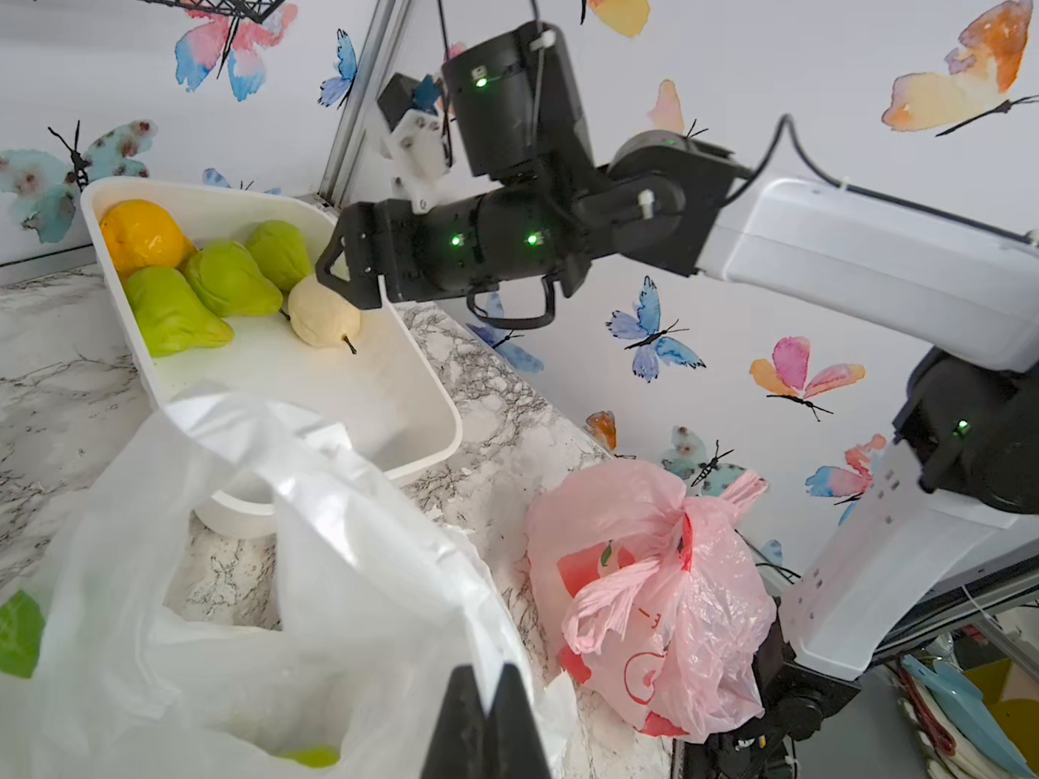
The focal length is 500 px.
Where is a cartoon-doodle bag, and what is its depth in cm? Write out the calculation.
Position in the image: (655, 605)
Edge pixels: (538, 610), (766, 592)
Apparent size = √((766 − 538)² + (610 − 592)²) = 229 px
Actual size ≈ 19.6 cm
Distance from the camera = focal length × actual size / apparent size = 500 × 19.6 / 229 = 42.8 cm
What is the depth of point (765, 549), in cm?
77.8
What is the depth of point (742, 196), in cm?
24.1
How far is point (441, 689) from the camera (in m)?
0.12
